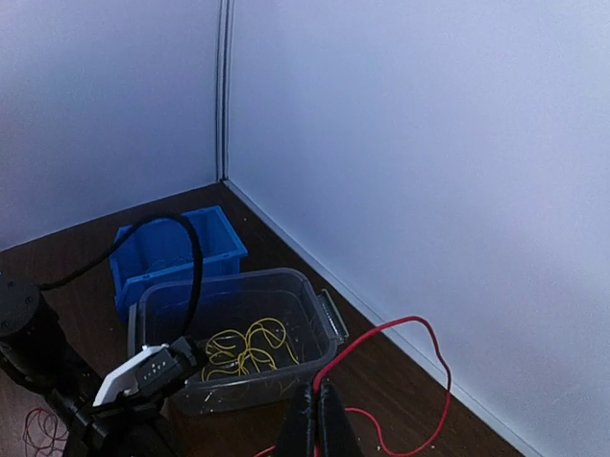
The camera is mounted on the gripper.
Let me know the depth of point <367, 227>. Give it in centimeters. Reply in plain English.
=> Roughly 57.2 centimetres from the viewpoint.
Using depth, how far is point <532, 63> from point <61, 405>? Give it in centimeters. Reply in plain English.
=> 56.8 centimetres or so.
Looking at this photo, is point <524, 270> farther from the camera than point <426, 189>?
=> no
